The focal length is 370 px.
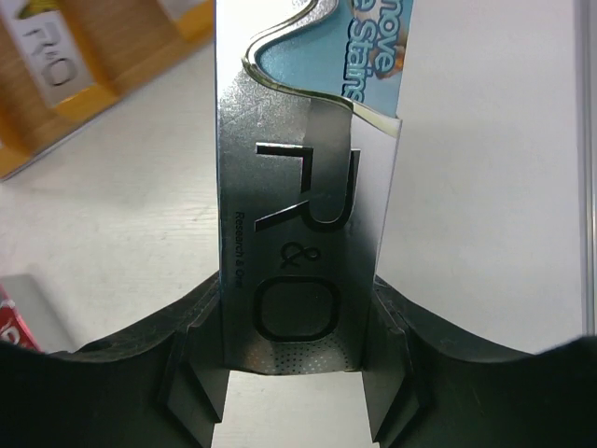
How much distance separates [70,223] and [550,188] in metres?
0.491

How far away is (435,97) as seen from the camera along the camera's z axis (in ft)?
1.226

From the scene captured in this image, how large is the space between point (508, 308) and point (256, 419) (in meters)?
0.272

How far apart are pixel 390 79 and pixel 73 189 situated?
0.385m

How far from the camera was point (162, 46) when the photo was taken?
37.1 centimetres

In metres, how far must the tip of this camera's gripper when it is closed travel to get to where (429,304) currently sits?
0.259

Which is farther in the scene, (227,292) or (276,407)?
(276,407)

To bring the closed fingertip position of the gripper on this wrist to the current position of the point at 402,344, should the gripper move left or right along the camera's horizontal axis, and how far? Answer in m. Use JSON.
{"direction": "right", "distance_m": 0.024}

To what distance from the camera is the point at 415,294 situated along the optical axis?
363 millimetres

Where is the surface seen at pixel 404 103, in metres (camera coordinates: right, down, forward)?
(0.110, -0.122, 0.374)

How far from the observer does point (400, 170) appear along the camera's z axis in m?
0.370

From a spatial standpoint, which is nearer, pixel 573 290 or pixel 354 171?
pixel 354 171

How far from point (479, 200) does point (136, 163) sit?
0.351 m

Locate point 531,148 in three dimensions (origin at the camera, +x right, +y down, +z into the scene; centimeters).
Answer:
(23.8, -7.5, 36.8)

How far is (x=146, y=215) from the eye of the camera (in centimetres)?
37.5

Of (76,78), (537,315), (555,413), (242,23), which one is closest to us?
(555,413)

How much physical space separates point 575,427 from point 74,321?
1.406 ft

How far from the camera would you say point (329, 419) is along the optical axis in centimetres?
35.9

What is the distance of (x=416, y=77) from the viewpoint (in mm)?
375

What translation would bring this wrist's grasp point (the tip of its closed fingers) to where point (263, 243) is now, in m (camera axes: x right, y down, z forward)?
(-0.006, -0.013, -0.048)

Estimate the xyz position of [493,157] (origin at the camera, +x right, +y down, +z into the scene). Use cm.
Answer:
(20.0, -6.6, 36.8)

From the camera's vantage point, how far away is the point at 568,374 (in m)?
0.034

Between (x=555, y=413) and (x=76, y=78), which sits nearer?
(x=555, y=413)

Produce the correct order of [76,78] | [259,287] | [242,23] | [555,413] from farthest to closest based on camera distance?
[76,78] > [259,287] > [242,23] > [555,413]

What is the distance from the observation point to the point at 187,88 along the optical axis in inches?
14.99

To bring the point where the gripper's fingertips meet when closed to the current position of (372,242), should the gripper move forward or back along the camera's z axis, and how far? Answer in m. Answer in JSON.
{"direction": "back", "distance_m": 0.046}

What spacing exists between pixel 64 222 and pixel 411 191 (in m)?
0.357
